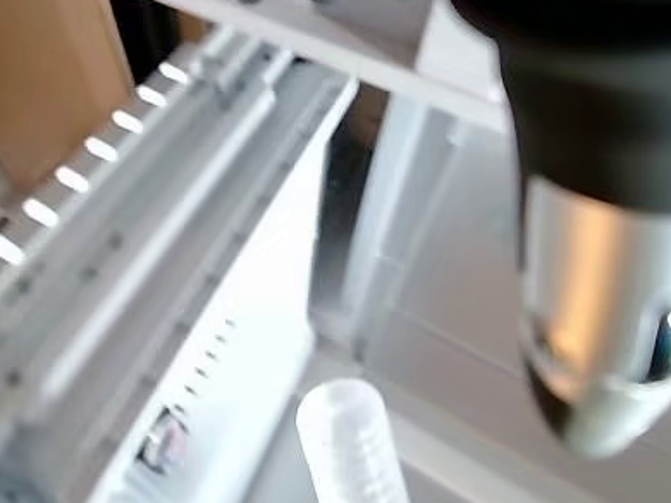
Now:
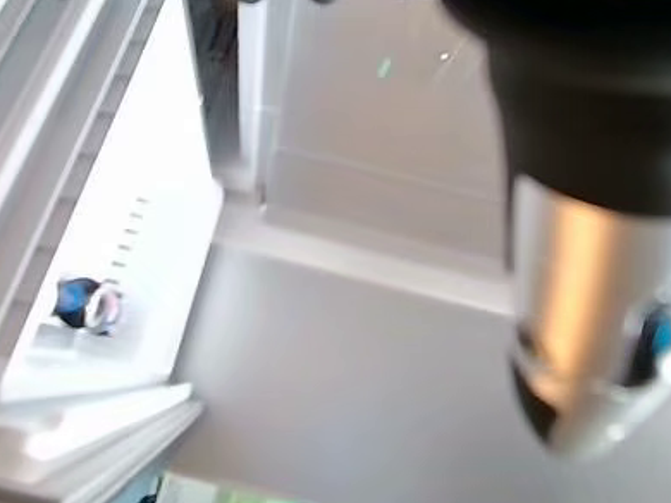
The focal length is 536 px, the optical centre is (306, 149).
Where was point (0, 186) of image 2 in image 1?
[120, 292]
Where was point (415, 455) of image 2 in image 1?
out of view
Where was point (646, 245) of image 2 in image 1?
on the gripper
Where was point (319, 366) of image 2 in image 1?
out of view
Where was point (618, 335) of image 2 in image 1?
on the gripper
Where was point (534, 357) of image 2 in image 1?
on the gripper
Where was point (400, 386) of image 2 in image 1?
out of view
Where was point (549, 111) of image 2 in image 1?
on the gripper
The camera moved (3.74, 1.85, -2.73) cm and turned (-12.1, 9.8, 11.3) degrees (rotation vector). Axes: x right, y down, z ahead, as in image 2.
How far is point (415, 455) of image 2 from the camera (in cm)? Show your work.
Match in image 1: out of view, so can't triangulate
Estimated depth ≈ 83.4 cm
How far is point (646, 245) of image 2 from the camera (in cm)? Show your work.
Match in image 1: it moves with the camera, so can't triangulate
Estimated depth ≈ 6.5 cm
